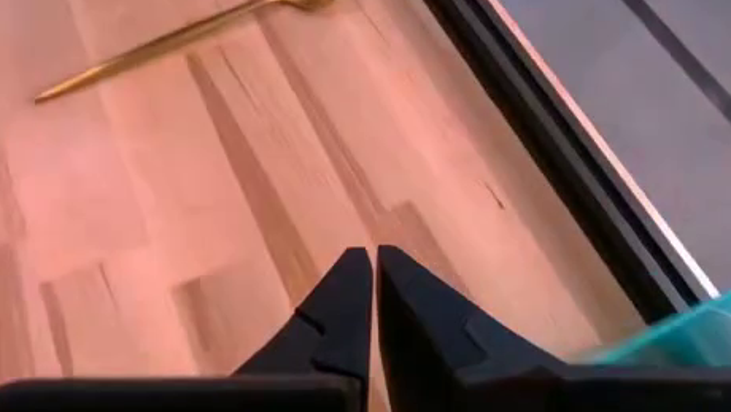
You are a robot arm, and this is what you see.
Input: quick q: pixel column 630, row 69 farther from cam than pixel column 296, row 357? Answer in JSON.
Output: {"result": true}
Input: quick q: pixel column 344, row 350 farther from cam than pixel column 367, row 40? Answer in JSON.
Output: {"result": false}
